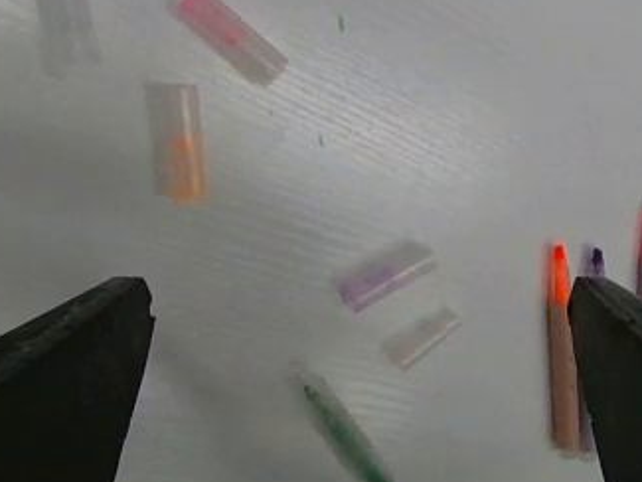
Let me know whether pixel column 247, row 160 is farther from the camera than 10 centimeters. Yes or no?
Yes.
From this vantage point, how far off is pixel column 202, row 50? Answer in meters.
0.263 meters from the camera.
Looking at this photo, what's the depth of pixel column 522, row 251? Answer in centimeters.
It's 33.3 centimeters away.
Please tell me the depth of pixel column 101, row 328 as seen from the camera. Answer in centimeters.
Close to 12.9 centimeters.
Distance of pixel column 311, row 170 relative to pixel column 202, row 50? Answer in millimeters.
My estimate is 59 millimeters.
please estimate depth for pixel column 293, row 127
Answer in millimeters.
281 millimeters, roughly.
